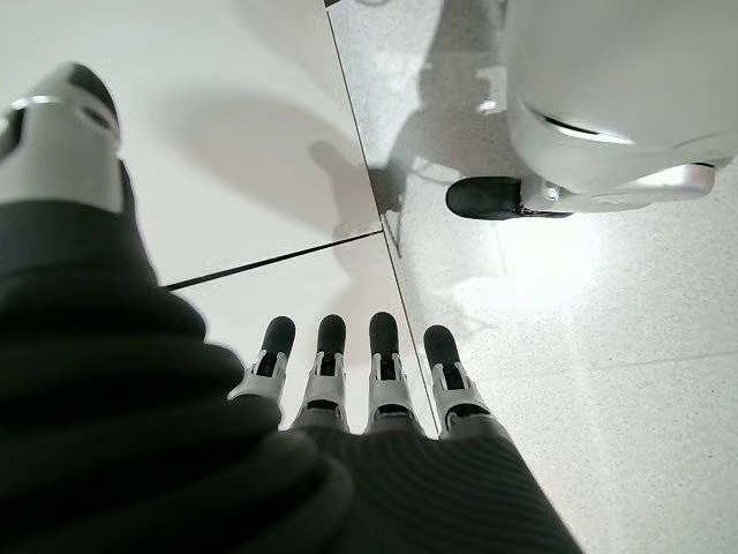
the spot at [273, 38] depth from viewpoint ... 344 millimeters
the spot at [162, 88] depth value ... 194 millimeters
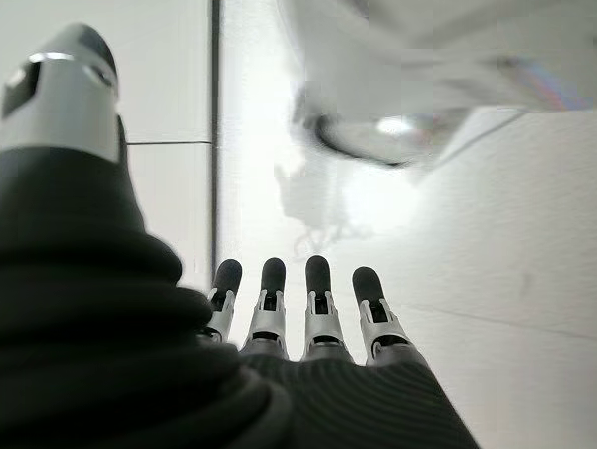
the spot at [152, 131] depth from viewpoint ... 409 millimeters
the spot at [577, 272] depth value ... 622 millimeters
